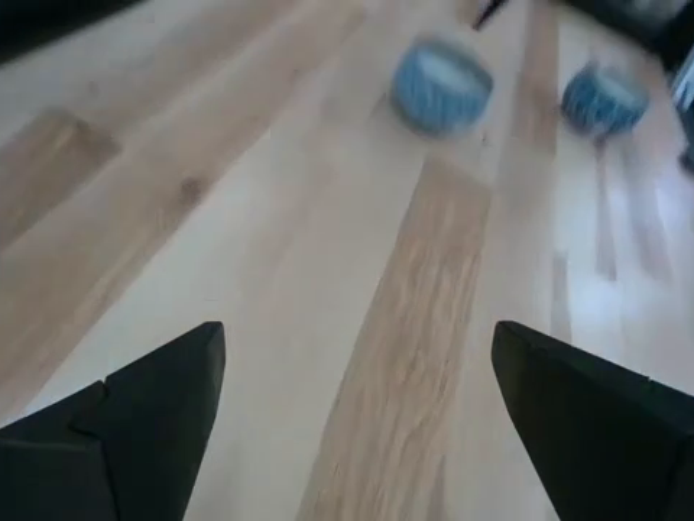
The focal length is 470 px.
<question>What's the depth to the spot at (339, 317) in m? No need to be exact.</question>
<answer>0.21 m from the camera.</answer>
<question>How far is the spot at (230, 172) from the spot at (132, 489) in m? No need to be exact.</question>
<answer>Just about 0.19 m.</answer>
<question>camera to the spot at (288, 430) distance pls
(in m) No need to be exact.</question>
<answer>I'd say 0.17 m.</answer>
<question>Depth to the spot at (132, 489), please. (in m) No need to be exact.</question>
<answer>0.06 m.</answer>
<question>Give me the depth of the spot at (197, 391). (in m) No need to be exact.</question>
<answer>Close to 0.09 m.</answer>
